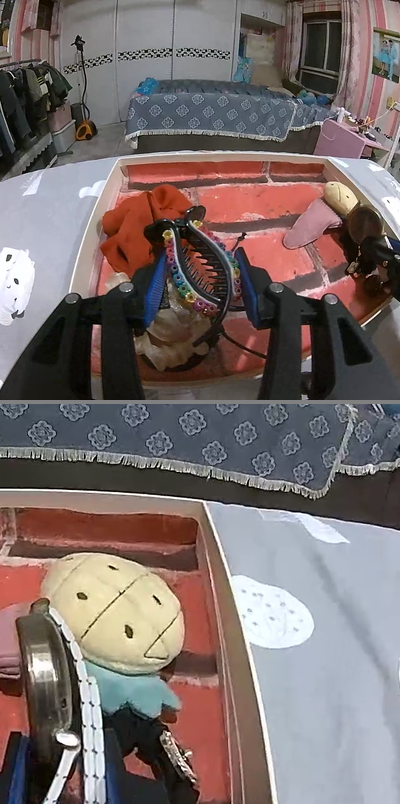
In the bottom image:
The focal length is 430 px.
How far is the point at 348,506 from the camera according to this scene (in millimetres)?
1576

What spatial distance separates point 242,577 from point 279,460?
126.3 cm

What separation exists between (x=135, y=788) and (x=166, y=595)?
10.2 centimetres

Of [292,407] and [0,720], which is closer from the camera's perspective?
[0,720]

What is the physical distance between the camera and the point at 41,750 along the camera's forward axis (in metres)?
0.093

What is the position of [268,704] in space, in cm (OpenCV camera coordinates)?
(3.2, 4.2, 18.5)

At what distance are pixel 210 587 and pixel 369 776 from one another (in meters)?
0.120

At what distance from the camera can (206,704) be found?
177mm

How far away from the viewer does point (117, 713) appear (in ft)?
0.467

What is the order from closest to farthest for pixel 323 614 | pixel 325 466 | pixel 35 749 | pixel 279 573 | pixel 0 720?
1. pixel 35 749
2. pixel 0 720
3. pixel 323 614
4. pixel 279 573
5. pixel 325 466

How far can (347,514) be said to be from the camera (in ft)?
5.230

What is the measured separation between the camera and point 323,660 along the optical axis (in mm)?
212

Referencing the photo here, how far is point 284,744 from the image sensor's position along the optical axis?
0.553ft

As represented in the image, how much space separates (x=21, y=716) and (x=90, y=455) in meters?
1.239

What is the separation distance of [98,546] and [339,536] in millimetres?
189

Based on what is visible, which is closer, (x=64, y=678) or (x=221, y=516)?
(x=64, y=678)

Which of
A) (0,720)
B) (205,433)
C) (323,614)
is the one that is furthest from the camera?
(205,433)

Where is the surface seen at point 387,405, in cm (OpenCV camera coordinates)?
(106.5, -101.2, 195.0)

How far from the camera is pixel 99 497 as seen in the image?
24.9 centimetres

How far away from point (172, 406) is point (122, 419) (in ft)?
0.523

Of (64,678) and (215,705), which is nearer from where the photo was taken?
(64,678)

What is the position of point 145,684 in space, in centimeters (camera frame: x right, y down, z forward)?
(-1.9, 2.9, 15.6)

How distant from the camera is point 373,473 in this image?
1.502m
